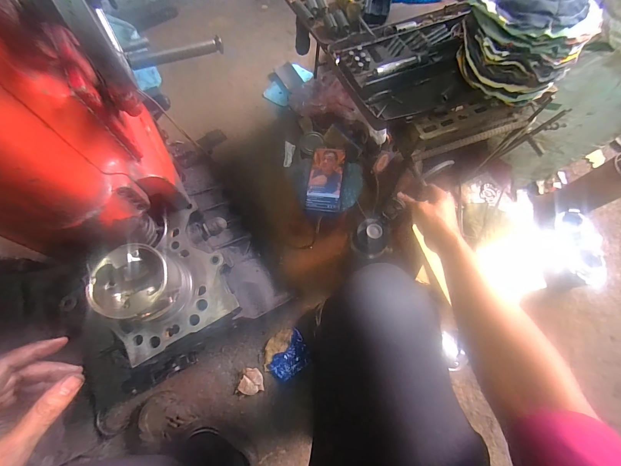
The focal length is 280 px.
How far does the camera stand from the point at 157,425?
1.918ft

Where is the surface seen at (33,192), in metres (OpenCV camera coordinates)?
(-0.249, -0.037, 0.253)

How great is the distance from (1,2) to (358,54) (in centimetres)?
44.0

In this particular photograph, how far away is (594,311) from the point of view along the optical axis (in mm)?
750

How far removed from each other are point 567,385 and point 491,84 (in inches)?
17.38

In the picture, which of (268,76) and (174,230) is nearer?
(174,230)

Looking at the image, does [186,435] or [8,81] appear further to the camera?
[186,435]

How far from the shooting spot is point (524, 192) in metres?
0.827

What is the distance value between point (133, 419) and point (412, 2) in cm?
110.2

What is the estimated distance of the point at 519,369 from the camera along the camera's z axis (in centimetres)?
31.4

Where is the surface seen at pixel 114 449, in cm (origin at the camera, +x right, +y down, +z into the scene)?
(-42.3, 46.7, 61.0)

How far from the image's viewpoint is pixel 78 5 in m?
0.192

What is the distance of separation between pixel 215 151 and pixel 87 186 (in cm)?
47.9

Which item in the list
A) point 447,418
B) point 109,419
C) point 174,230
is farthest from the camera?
point 109,419

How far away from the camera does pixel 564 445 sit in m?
0.225

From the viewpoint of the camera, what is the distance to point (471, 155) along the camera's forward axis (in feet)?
2.758

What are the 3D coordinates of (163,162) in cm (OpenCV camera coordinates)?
(-22.3, -10.7, 42.7)

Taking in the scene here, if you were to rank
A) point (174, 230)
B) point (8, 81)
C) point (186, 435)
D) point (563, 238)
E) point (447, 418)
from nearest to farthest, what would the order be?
point (8, 81), point (447, 418), point (174, 230), point (186, 435), point (563, 238)

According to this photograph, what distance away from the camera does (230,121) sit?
0.930 metres

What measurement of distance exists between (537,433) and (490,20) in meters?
0.518

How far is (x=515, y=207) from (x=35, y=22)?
3.335ft

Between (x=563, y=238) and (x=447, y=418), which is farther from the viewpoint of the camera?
(x=563, y=238)

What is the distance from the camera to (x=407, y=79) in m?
0.507
